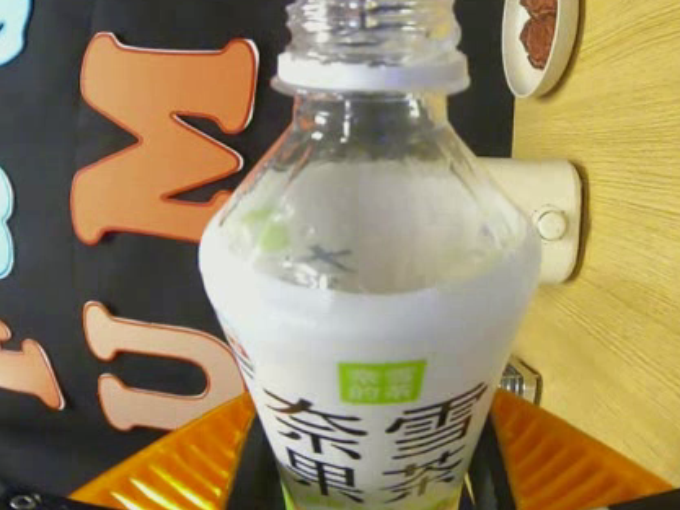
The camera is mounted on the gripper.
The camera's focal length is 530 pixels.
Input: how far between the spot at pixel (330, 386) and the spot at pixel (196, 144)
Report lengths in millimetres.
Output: 701 mm
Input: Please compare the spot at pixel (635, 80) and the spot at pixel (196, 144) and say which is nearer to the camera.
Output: The spot at pixel (635, 80)
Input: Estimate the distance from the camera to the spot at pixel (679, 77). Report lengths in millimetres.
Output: 282 mm
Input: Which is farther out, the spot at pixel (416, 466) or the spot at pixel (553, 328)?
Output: The spot at pixel (553, 328)
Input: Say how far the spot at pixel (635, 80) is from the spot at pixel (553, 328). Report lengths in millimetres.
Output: 257 mm
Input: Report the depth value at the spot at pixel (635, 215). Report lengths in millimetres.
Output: 342 mm
